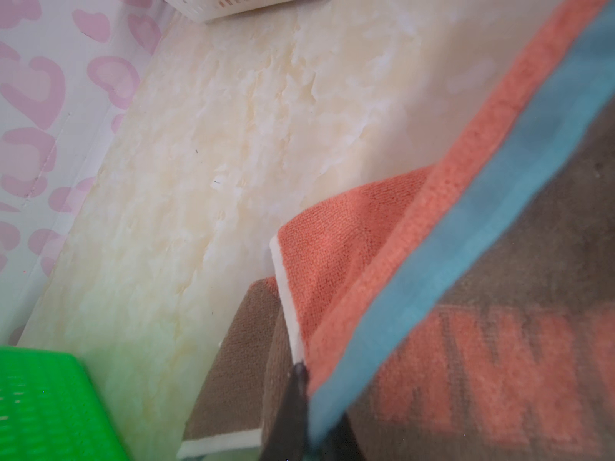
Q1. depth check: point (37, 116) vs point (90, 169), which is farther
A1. point (90, 169)

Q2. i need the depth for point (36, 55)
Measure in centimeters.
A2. approx. 28.7 centimeters

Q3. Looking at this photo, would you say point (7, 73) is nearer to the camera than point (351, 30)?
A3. nope

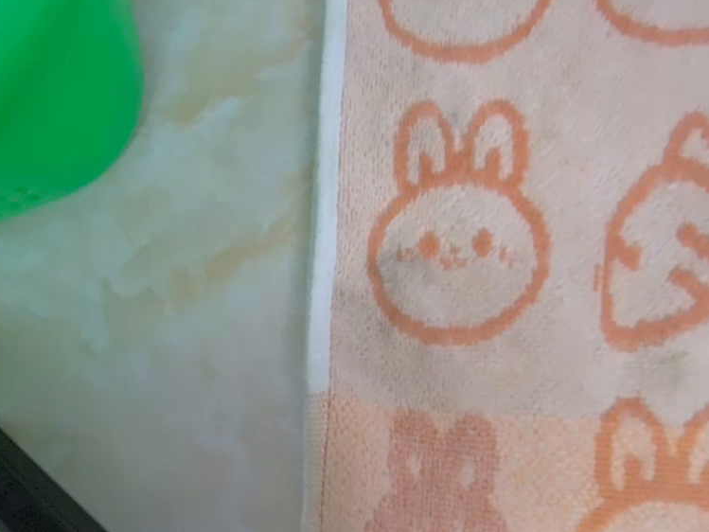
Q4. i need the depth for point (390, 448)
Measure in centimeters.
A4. approx. 18.2 centimeters

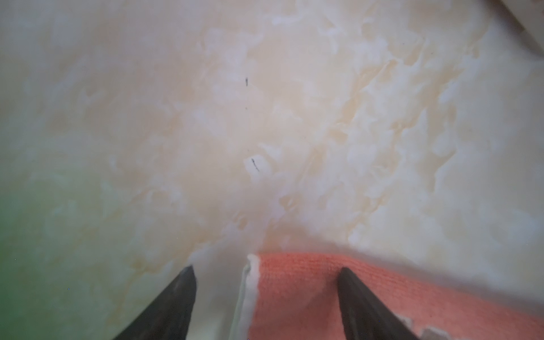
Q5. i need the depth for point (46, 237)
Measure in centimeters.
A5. approx. 11.3 centimeters

